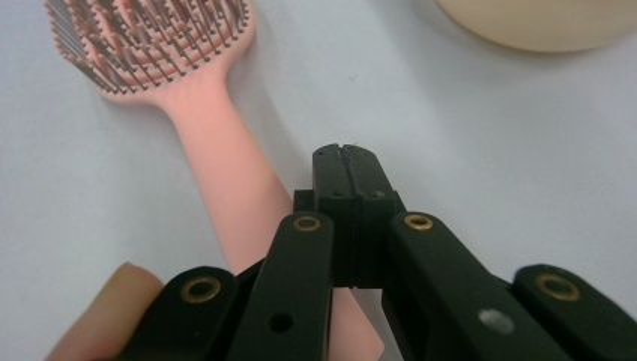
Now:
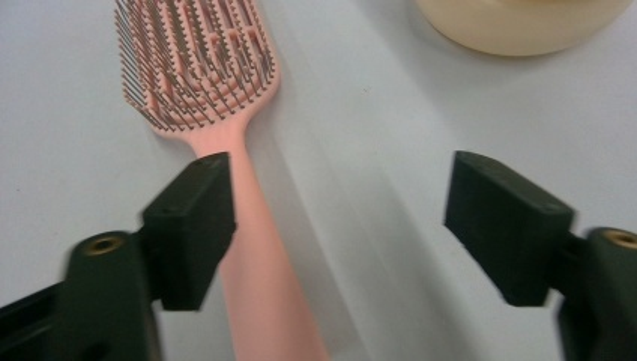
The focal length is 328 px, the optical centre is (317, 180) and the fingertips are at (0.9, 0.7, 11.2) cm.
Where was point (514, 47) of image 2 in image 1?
[535, 39]
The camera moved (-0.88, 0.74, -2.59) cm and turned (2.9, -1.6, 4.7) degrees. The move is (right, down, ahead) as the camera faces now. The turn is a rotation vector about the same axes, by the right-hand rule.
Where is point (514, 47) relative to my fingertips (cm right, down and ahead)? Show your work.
Same point in image 1: (535, 39)
Lens distortion: small
Without the rotation = (535, 39) rotated by (-2.9, 1.6, -4.7) degrees = (532, 38)
Parallax in x = 532 − 514 = 18 px
Pixels from centre = 532 − 317 = 215 px
Depth = (focal length × move right − pixels from centre × move ahead) ÷ parallax = (328 × (-0.88) − 215 × (-2.59)) ÷ 18 = (-288.64 − (-556.85)) ÷ 18 = 268.21 ÷ 18 = 14.9 cm
Right of the camera = (x − centre x) × depth ÷ focal length = (514 − 317) × 14.9 ÷ 328 = 8.9 cm
Down from the camera = (y − centre y) × depth ÷ focal length = (47 − 180) × 14.9 ÷ 328 = -6.0 cm
From the fingertips = (right, down, depth) − fingertips = (8.9, -6.0, 14.9) − (0.9, 0.7, 11.2) = (8.0, -6.7, 3.7) cm
If I closed now, would that point be between the fingertips? no
